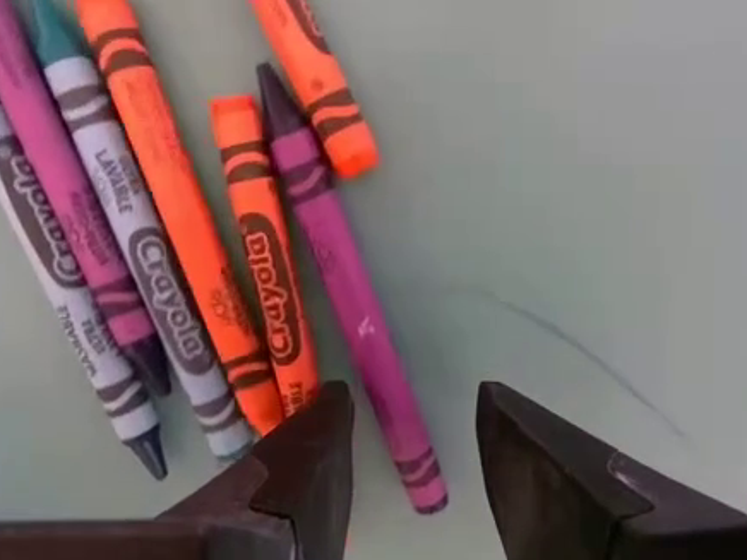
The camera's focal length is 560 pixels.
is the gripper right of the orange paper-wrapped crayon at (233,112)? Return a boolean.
True

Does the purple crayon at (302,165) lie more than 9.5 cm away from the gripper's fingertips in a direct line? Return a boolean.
False

